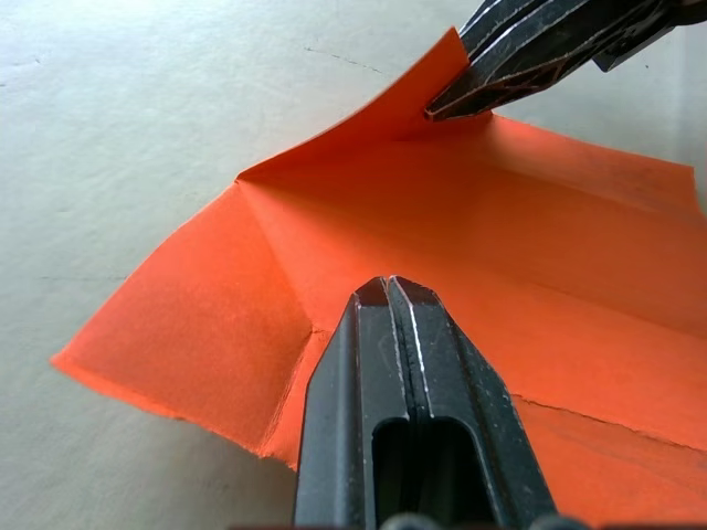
Looking at this photo, what's the depth of the point at (49, 506) (cm)? Roughly is fine. -> about 8 centimetres
Estimate the distance between the camera and the point at (521, 163). Use cm. Roughly is fine. -> about 15 centimetres
Okay, the point at (361, 299) versus the paper located at (451, 67): which one's closer to the camera? -> the point at (361, 299)
Need depth of the point at (65, 122) from the camera. Use cm. Roughly is fine. -> about 13 centimetres
nearer the camera? the point at (562, 432) or the point at (497, 70) -> the point at (562, 432)
Please report the distance between the lens and the point at (82, 290). Use cm. Roughly is fine. -> about 10 centimetres
